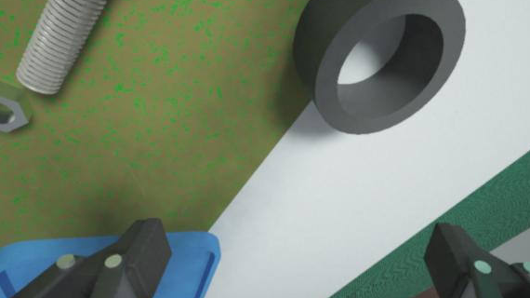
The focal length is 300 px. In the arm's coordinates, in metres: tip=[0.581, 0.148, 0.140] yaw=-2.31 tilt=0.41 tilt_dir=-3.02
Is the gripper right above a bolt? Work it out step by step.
Bolt: pixel (70, 16)
Going straight down, the gripper lands at: (232, 53)
Offset right in the picture ≈ -0.076 m
Offset up in the picture ≈ 0.043 m
Picture right, in the arm's axes = (cos(yaw), sin(yaw)) = (cos(-2.31), sin(-2.31)) = (-0.674, -0.739)
Picture up, in the arm's axes = (-sin(yaw), cos(yaw)) = (0.739, -0.674)
Move = offset right · picture right + offset up · picture up = -0.076 · (-0.674, -0.739) + 0.043 · (0.739, -0.674) = (0.083, 0.027) m
Goal = tip + move = (0.581, 0.148) + (0.083, 0.027) = (0.664, 0.175) m
Length of the move = √(0.083² + 0.027²) = 0.087 m
Lined up (within 0.02 m)? 0.087 ≥ 0.02, so no
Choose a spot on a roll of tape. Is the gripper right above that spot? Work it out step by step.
Roll of tape: pixel (352, 17)
Going straight down, the gripper lands at: (232, 53)
Offset right in the picture ≈ 0.063 m
Offset up in the picture ≈ 0.035 m
Picture right, in the arm's axes = (cos(yaw), sin(yaw)) = (cos(-2.31), sin(-2.31)) = (-0.674, -0.739)
Picture up, in the arm's axes = (-sin(yaw), cos(yaw)) = (0.739, -0.674)
Move = offset right · picture right + offset up · picture up = 0.063 · (-0.674, -0.739) + 0.035 · (0.739, -0.674) = (-0.017, -0.070) m
Goal = tip + move = (0.581, 0.148) + (-0.017, -0.070) = (0.564, 0.078) m
Length of the move = √((-0.017)² + (-0.070)²) = 0.072 m
Lined up (within 0.02 m)? 0.072 ≥ 0.02, so no
